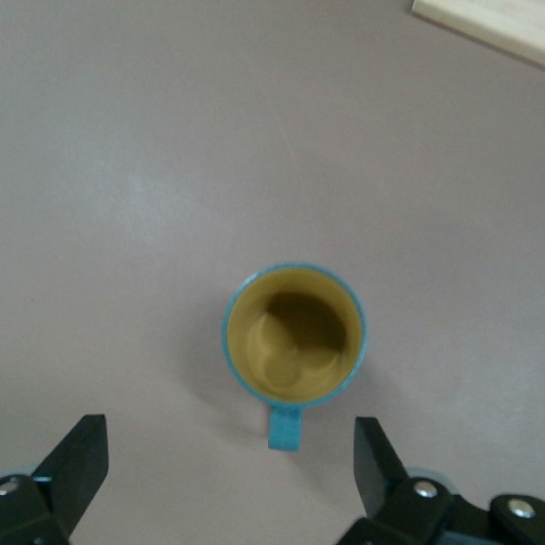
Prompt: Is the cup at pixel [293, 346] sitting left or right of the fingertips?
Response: Right.

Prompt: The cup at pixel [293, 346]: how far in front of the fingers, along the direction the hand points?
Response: ~0.174 metres.

